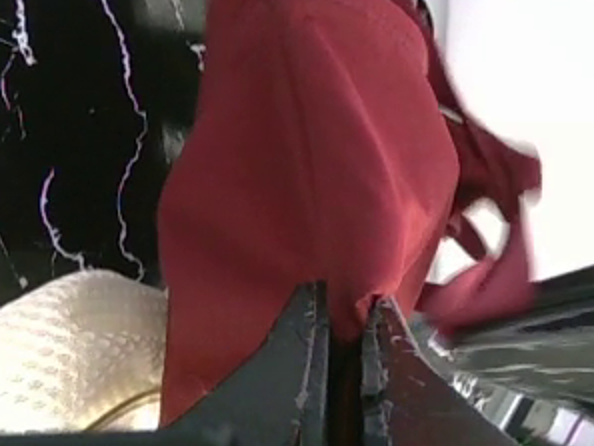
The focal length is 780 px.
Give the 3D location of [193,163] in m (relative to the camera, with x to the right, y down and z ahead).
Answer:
(-0.020, -0.012, 0.156)

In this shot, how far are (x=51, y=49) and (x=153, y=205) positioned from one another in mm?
63

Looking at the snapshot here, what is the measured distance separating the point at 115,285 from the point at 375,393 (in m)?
0.155

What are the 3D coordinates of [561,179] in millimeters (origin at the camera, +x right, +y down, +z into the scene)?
(113, -19, 325)

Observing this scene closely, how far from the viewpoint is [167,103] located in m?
0.254

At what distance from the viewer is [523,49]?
1.060ft

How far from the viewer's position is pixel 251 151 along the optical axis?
0.470ft

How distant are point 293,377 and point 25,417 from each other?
137mm

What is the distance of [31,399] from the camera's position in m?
0.212

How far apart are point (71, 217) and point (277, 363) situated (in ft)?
0.477

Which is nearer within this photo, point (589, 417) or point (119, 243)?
point (589, 417)

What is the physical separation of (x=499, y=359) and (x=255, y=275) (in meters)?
0.056

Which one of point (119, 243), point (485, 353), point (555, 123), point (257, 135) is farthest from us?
point (555, 123)

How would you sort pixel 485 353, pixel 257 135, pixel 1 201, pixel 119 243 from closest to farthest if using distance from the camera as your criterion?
pixel 257 135
pixel 485 353
pixel 1 201
pixel 119 243

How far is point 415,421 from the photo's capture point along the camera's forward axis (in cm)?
8.5

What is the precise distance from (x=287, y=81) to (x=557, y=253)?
23.4 cm

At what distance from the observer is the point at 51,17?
21.4cm

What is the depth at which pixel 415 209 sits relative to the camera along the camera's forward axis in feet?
0.477

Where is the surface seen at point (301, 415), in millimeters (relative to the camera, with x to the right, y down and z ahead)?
(1, 21, 86)

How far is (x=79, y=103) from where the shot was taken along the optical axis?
8.94 inches

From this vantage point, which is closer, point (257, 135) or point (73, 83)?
point (257, 135)

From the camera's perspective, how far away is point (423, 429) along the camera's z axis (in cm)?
8.3
